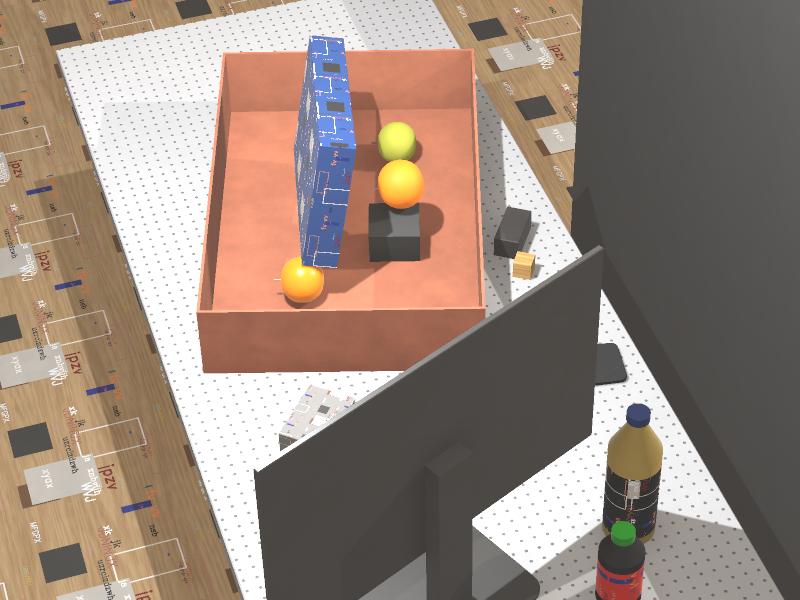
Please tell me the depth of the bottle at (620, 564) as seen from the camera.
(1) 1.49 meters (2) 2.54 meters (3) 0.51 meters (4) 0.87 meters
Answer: (2)
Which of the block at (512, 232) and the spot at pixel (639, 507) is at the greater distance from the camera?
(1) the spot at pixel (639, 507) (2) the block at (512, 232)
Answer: (2)
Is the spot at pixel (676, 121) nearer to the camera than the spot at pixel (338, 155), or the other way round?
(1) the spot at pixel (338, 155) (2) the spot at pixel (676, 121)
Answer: (1)
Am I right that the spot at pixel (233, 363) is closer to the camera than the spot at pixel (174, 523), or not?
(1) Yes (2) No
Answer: (1)
